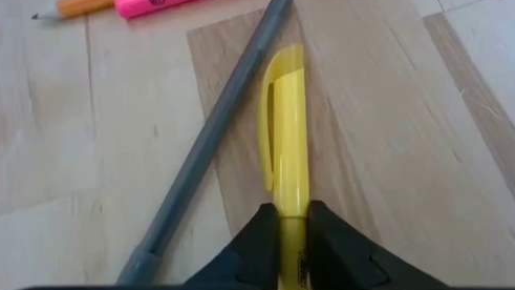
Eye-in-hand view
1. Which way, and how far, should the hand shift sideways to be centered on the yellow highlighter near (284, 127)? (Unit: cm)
0.5 cm to the left
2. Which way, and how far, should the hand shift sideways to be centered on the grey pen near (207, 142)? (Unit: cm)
2.8 cm to the left
